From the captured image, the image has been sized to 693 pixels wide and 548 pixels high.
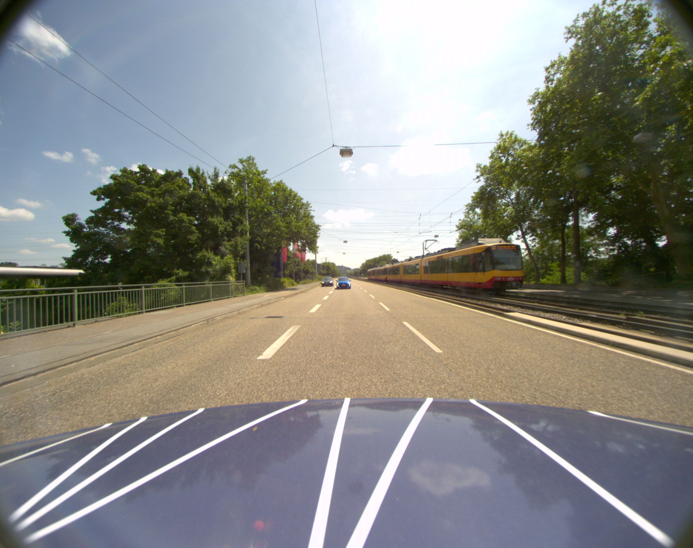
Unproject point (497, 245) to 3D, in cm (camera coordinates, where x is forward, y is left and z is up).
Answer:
(1446, -889, 184)

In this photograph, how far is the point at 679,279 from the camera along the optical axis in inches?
646

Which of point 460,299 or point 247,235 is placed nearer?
point 460,299

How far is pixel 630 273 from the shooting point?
23.0 m

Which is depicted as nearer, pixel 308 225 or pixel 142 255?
pixel 142 255

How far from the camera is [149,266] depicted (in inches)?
651

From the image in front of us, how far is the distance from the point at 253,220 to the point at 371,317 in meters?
20.5

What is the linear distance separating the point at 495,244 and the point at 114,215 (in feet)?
95.8

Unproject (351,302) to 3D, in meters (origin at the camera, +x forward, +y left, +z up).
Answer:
(15.06, -0.21, -1.59)

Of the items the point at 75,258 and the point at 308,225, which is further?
the point at 308,225

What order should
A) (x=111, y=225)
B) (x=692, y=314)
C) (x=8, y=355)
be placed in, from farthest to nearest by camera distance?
1. (x=111, y=225)
2. (x=692, y=314)
3. (x=8, y=355)

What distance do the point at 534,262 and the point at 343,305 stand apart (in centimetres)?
1165

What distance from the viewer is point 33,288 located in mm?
29167

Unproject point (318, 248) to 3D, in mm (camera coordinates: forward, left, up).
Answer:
(29987, 3584, 3512)

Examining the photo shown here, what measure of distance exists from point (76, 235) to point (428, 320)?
79.3 feet

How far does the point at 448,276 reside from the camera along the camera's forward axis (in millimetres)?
20952

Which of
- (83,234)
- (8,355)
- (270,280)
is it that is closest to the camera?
(8,355)

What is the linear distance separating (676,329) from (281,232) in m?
26.4

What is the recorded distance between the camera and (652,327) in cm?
669

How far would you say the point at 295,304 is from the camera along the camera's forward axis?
14.7 m

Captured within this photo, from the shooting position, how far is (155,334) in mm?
6931

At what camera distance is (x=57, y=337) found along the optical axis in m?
6.72

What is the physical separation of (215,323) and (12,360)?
4.35 meters
